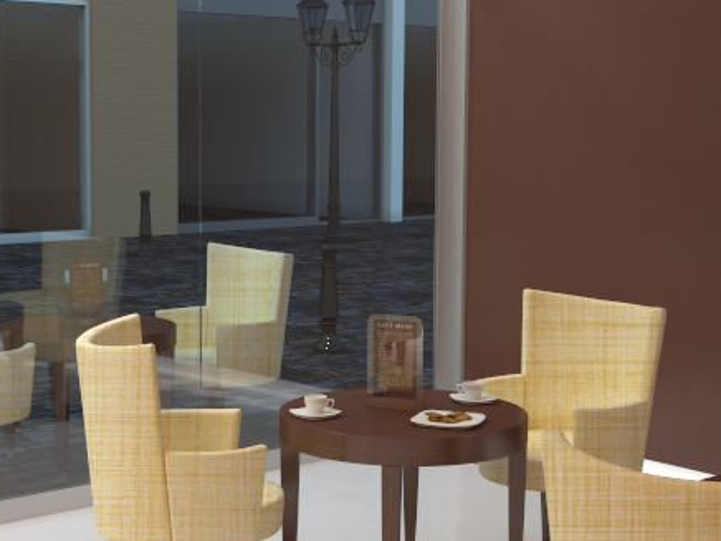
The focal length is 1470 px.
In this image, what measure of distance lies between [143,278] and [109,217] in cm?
33

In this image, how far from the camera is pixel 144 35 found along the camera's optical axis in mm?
6392

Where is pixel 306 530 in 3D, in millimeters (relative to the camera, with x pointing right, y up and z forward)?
(-223, -1076, 6081)

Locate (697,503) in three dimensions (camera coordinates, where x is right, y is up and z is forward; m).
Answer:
(0.68, -0.47, 2.97)

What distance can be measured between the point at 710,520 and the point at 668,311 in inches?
155

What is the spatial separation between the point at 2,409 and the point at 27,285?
1.73 ft

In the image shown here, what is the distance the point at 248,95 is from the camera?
6811 mm

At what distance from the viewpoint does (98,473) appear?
467 centimetres

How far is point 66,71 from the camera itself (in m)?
6.15

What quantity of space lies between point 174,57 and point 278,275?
1.19 m

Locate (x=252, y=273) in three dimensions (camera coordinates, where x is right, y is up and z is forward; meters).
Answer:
(-0.51, -0.02, 6.92)

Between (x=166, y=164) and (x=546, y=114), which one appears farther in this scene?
(x=546, y=114)

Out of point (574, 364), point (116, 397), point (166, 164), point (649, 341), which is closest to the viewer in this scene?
point (116, 397)

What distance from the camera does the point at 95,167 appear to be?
20.6 feet

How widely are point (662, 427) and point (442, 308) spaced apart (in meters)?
1.43

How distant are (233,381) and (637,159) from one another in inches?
85.1

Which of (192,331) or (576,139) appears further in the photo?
(576,139)

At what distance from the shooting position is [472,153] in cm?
769

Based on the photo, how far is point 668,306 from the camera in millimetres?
6831

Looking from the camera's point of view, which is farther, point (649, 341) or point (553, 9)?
point (553, 9)

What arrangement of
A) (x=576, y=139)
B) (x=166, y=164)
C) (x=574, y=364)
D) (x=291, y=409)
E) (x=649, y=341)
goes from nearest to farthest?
(x=291, y=409), (x=649, y=341), (x=574, y=364), (x=166, y=164), (x=576, y=139)

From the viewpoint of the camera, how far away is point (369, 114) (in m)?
7.34

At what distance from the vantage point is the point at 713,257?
6.63m
